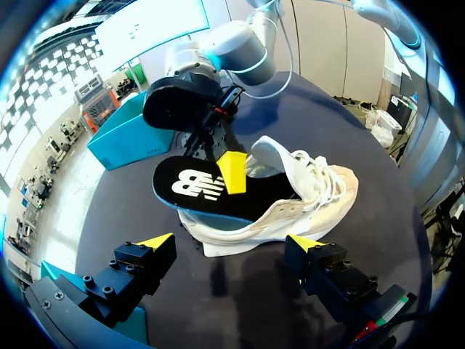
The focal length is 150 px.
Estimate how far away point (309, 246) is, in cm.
8.2
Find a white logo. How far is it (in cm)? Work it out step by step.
Position in the image: (194, 182)
Opposite edges: (178, 180), (223, 189)
Span in the image = √((223 − 178)² + (189 − 180)²) = 46 px
True span ≈ 4.4 cm
Depth = focal length × true span ÷ span in the image = 150 × 4.4 ÷ 46 = 14.3 cm
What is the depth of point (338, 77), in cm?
154.0
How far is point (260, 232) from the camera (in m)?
0.160
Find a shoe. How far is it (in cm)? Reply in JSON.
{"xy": [325, 189], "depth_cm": 17.2}
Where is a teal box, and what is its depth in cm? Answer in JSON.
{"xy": [125, 139], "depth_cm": 36.6}
